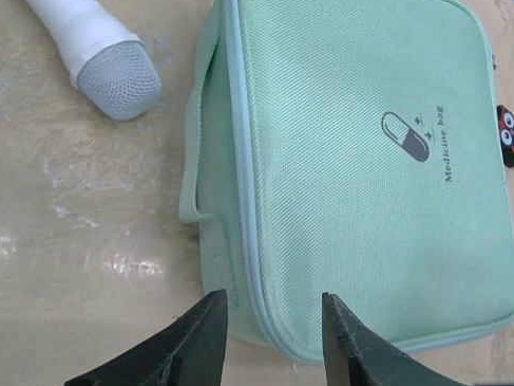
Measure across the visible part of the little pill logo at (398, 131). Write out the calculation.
Real size ≈ 3.9 cm
Opposite edges: (382, 117), (428, 157)
Size in pixels = √((428 − 382)² + (157 − 117)²) = 61 px
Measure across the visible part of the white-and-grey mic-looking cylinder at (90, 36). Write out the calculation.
Real size ≈ 3.8 cm
Opposite edges: (61, 54), (117, 20)
Size in pixels = √((117 − 61)² + (54 − 20)²) = 66 px
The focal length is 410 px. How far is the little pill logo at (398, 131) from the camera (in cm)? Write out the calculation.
Distance = focal length × real size / size in pixels = 410 × 3.9 / 61 = 26.2 cm
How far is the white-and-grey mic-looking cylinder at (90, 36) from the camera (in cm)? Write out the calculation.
Distance = focal length × real size / size in pixels = 410 × 3.8 / 66 = 23.6 cm
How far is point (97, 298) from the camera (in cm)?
25.2
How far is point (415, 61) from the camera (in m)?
0.269
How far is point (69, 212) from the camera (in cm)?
25.2
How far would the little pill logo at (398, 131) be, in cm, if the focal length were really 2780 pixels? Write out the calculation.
Distance = focal length × real size / size in pixels = 2780 × 3.9 / 61 = 177.7 cm
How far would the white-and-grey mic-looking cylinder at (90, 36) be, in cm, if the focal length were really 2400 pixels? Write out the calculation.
Distance = focal length × real size / size in pixels = 2400 × 3.8 / 66 = 138.2 cm
